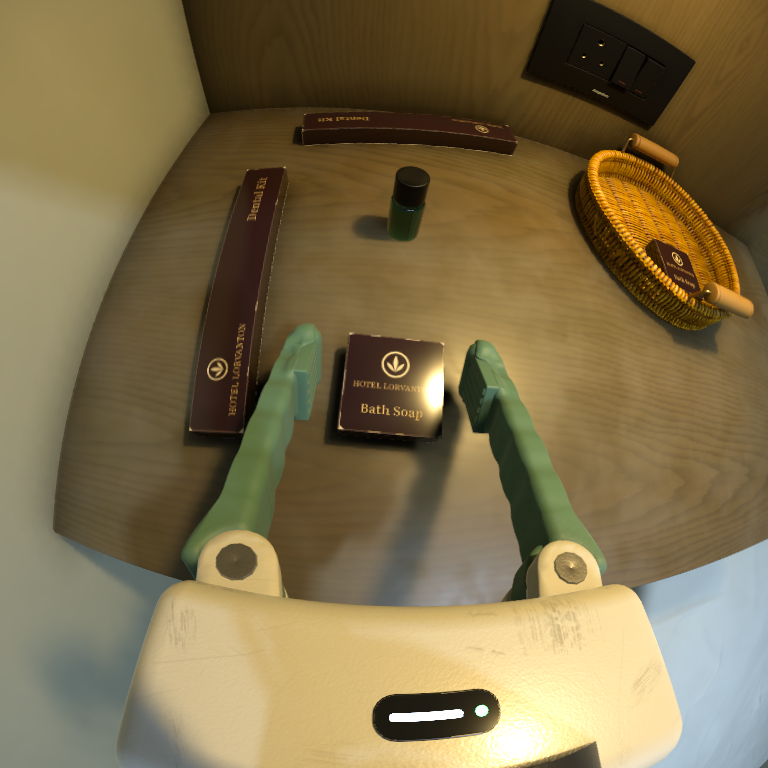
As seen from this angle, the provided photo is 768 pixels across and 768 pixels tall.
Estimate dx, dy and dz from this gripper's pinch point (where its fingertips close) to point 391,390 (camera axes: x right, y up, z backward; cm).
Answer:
(-0.1, -1.4, -0.5)

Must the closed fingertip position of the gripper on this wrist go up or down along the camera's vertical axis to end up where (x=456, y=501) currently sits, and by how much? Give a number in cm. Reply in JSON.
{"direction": "down", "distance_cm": 7.5}

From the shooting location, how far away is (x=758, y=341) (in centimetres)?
25.7

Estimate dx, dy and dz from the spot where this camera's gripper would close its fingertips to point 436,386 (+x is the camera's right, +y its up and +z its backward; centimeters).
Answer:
(2.3, -1.2, -0.8)

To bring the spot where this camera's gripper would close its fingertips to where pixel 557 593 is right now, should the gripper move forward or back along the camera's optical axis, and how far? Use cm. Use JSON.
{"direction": "back", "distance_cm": 11.4}

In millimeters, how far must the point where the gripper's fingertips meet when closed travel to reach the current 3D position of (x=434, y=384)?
26

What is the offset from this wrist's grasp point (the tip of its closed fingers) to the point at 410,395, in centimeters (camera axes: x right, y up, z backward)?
(0.9, -1.7, -0.5)

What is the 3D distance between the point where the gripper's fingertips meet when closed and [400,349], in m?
0.015

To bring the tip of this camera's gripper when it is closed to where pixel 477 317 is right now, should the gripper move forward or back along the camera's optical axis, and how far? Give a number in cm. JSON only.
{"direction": "forward", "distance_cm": 4.2}

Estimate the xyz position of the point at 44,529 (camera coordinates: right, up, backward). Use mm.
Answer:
(-224, -96, -141)

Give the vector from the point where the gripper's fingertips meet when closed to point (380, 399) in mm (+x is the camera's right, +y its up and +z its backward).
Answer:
(-6, -19, -3)

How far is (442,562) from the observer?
0.173 m

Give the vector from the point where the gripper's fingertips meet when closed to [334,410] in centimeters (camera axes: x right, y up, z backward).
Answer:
(-3.2, -2.5, -1.7)

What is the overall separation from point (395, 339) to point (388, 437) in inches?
2.07

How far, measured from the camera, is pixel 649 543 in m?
0.182

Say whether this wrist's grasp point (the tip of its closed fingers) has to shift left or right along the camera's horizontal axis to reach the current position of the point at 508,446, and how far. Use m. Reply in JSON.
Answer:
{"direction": "right", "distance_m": 0.041}

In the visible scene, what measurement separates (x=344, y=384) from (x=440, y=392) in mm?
50

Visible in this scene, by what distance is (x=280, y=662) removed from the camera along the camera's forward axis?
4.0 cm

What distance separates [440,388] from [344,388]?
0.050 m

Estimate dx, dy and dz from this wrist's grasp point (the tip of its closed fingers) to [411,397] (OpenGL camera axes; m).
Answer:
(0.010, -0.018, -0.004)
